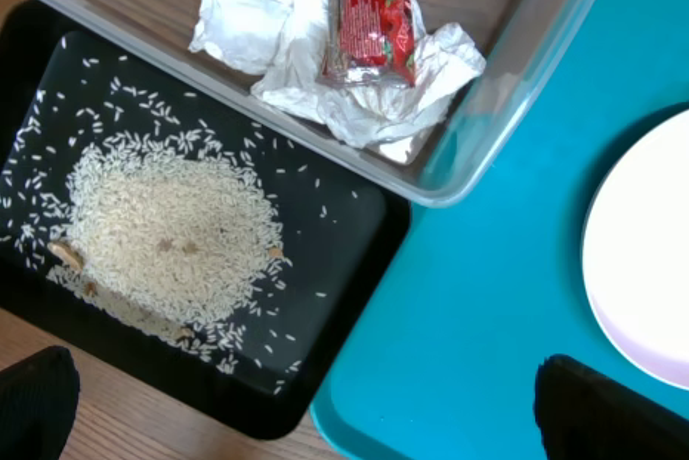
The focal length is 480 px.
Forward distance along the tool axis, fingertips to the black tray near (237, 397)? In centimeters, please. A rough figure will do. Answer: 17
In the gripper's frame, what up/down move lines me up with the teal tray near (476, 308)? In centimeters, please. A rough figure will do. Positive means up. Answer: -14
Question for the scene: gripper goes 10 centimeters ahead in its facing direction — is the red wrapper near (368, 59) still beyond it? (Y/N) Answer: Y
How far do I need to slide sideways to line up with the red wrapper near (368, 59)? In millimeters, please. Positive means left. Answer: -34
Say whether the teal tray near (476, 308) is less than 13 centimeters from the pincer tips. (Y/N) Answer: N
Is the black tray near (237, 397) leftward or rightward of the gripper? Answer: left
